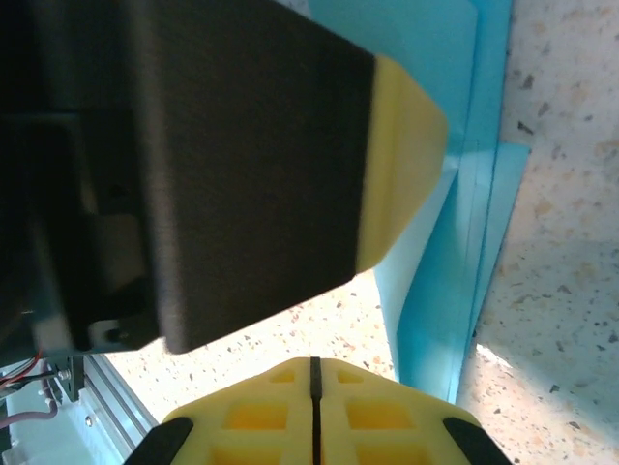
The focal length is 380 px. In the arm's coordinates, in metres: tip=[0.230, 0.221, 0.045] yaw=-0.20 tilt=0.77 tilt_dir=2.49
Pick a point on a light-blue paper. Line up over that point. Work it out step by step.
Light-blue paper: at (450, 43)
Going straight down, the gripper lands at: (392, 331)
Offset right in the picture ≈ 0.016 m
Offset up in the picture ≈ 0.083 m
Picture right, in the arm's axes = (cos(yaw), sin(yaw)) = (cos(-0.20), sin(-0.20)) = (0.980, -0.199)
Picture up, in the arm's axes = (-sin(yaw), cos(yaw)) = (0.199, 0.980)
Move = offset right × picture right + offset up × picture up = 0.016 × (0.980, -0.199) + 0.083 × (0.199, 0.980) = (0.032, 0.078) m
New position = tip + move = (0.230, 0.221) + (0.032, 0.078) = (0.262, 0.299) m
Length of the move = √(0.032² + 0.078²) = 0.084 m
Lined up to begin with (within 0.02 m)? 0.084 ≥ 0.02, so no
